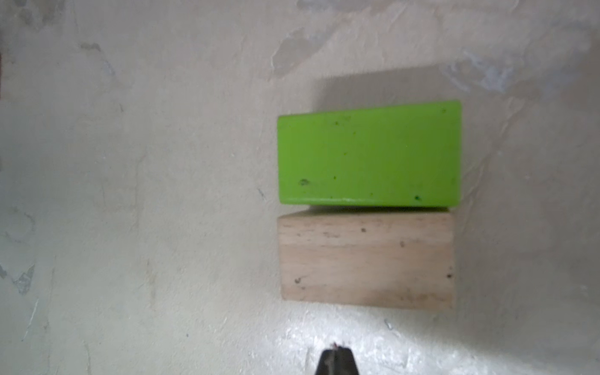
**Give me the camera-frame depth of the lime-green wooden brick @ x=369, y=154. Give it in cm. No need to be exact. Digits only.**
9

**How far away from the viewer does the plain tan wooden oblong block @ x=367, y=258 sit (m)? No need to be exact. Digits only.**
0.09

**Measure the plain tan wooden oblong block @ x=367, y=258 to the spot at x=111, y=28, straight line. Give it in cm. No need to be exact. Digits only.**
19

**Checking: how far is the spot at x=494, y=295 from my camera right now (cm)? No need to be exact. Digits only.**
10

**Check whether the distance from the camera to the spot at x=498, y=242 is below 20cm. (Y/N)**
Y

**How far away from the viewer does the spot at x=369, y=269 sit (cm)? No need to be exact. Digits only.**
9

